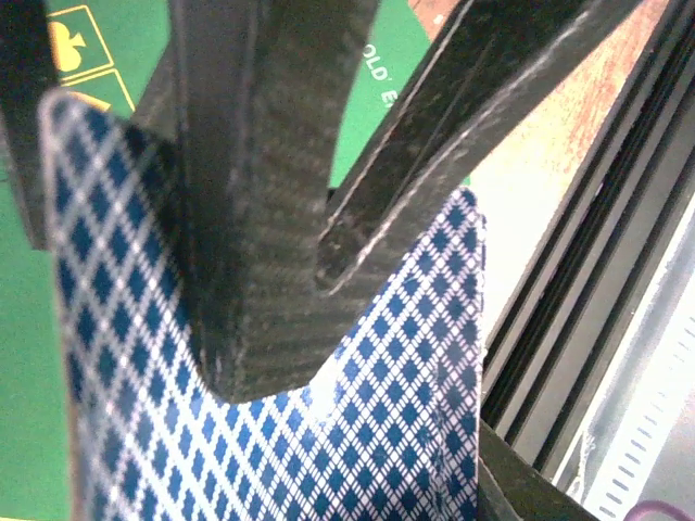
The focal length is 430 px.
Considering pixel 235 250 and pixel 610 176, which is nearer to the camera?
pixel 235 250

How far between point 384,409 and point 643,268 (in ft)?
1.168

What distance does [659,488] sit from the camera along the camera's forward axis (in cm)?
32.2

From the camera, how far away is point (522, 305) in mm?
325

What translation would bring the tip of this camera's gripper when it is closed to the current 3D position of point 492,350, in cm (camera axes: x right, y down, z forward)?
(10.6, 3.0, 22.6)

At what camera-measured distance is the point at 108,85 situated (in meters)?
0.271

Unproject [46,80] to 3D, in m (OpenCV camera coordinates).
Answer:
(-0.050, -0.030, 0.069)

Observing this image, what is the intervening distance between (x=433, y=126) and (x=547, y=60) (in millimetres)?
15

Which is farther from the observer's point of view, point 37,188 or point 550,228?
point 550,228

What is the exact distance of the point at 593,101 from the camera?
34.2cm

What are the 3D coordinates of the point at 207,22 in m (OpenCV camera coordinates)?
(-0.010, -0.016, 0.028)

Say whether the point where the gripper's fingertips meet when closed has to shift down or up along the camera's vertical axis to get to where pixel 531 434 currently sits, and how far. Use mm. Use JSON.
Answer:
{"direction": "down", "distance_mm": 89}

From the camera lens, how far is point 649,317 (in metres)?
0.333

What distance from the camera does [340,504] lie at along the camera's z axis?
2.48 inches

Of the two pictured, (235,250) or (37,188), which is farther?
(37,188)

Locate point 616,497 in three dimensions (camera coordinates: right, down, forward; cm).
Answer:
(19.8, 17.4, 31.4)

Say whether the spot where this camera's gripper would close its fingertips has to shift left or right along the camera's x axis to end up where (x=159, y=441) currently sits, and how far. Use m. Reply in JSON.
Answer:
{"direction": "left", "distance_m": 0.022}

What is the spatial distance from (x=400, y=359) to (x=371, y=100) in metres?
0.275

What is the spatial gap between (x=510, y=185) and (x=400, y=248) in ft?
0.973

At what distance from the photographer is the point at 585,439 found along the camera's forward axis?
0.313 m

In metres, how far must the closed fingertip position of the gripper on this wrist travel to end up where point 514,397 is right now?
0.251

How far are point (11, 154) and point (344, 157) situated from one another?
0.240m

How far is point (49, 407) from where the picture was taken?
250 millimetres

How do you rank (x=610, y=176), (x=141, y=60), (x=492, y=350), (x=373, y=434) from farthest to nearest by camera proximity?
(x=610, y=176), (x=492, y=350), (x=141, y=60), (x=373, y=434)

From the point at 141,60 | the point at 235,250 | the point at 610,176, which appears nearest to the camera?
the point at 235,250

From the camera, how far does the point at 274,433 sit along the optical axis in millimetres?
57

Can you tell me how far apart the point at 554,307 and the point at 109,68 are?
0.354m
